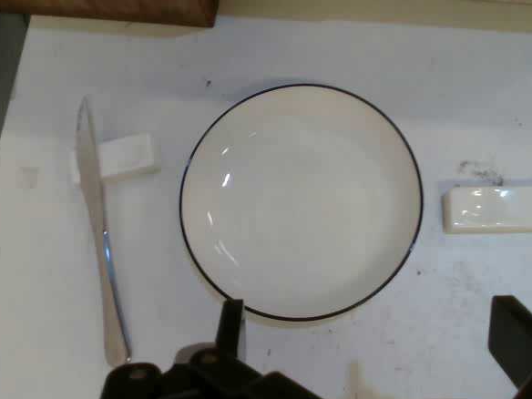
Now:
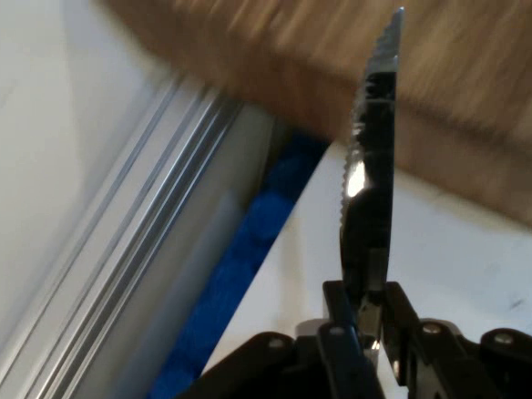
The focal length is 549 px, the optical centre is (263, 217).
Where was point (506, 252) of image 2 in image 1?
[192, 50]
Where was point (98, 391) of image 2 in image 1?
out of view
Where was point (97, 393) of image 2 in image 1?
out of view
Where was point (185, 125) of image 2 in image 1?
out of view
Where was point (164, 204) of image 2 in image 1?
out of view
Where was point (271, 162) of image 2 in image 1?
hidden
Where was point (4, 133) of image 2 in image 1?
out of view
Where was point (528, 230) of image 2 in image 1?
[204, 27]
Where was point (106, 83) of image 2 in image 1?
out of view
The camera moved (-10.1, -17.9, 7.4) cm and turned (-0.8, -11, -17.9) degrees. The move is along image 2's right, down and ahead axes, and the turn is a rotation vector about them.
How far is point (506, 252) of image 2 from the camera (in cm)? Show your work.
In image 1: (192, 50)
Lens distortion: small
With the camera's turn undone = (192, 50) rotated by (0.8, 11, 17.9) degrees = (352, 44)
Shift in y = 44 − 252 = -208 px
Pixels from centre = 44 − 217 = -173 px
Depth = (focal length × move down − pixels from centre × move ahead) / shift = (549 × (-17.9) − (-173) × 7.4) / (-208) = (-9827.1 − (-1280.2)) / (-208) = -8546.9 / (-208) = 41.1 cm
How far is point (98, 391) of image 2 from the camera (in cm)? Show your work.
In image 1: out of view, so can't triangulate
Estimated depth ≈ 64.6 cm
